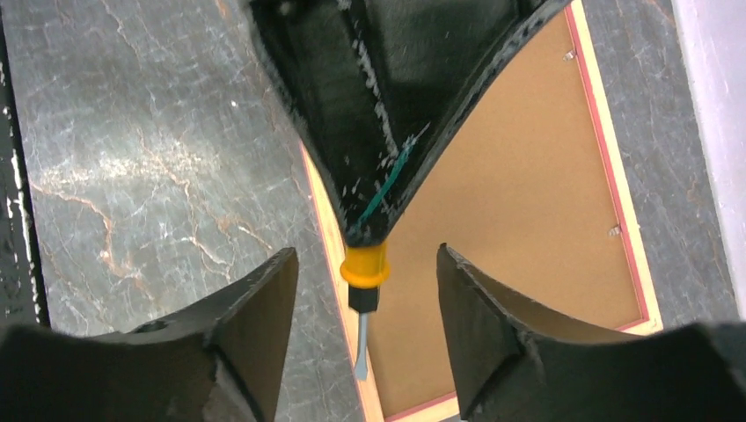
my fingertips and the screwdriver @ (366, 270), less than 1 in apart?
yes
